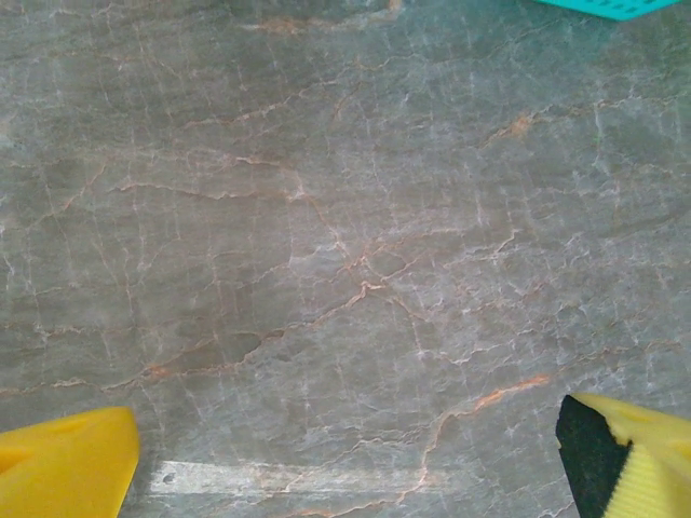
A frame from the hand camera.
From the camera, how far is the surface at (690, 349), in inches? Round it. 12 inches
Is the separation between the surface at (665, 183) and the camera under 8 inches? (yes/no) no
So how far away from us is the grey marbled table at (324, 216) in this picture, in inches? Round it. 10 inches
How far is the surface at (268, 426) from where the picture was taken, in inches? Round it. 9 inches
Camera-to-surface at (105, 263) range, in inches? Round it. 9 inches
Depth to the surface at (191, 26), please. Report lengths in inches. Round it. 9 inches
